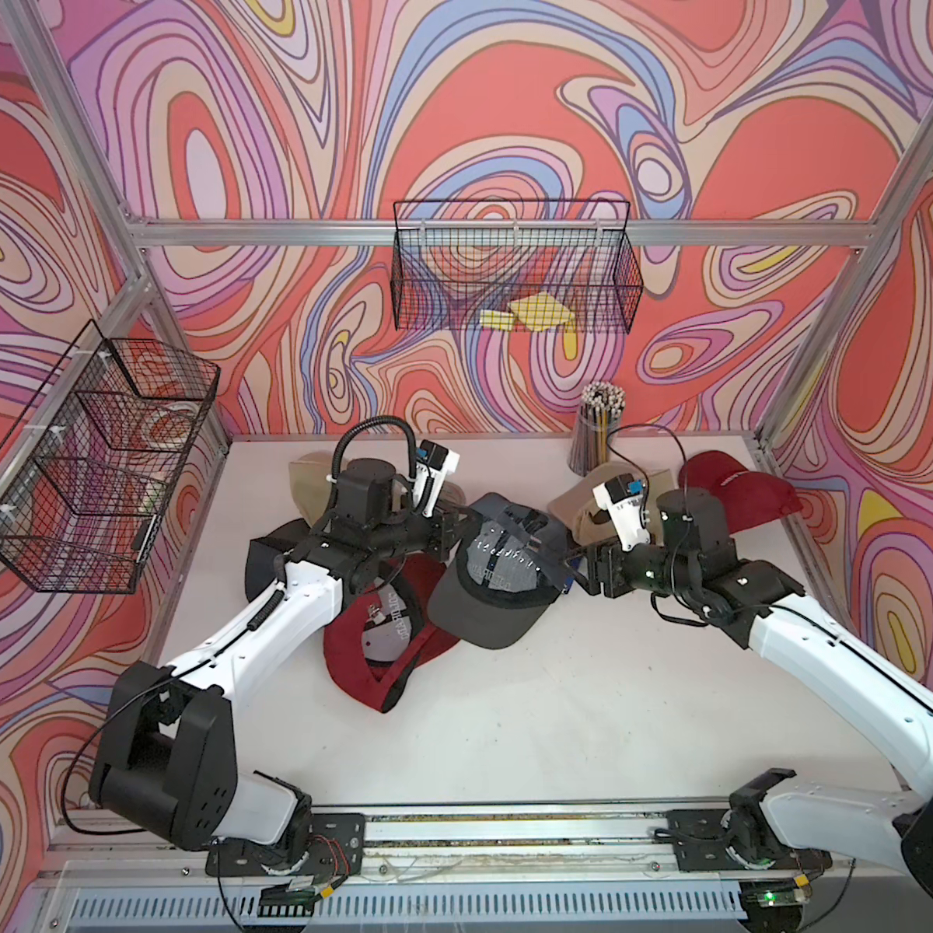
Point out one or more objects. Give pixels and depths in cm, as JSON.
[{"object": "yellow sticky notes", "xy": [537, 310], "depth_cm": 92.3}, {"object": "pencil cup with pencils", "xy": [598, 420], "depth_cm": 104.6}]
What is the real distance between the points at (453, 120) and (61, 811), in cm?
91.1
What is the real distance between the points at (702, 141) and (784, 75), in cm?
11.7
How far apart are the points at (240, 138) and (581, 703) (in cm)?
97.9
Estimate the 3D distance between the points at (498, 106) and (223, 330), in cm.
61.3
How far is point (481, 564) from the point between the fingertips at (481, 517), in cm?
15.0
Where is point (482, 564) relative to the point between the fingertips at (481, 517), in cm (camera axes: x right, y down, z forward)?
0.4, 8.3, 12.5
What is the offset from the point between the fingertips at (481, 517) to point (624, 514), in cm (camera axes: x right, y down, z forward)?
17.8, -0.8, -8.8
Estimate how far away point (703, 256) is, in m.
0.974
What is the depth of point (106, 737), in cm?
43.8
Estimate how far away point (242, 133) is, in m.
0.823
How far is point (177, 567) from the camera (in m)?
1.082
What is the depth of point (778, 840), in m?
0.635
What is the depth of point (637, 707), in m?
0.870
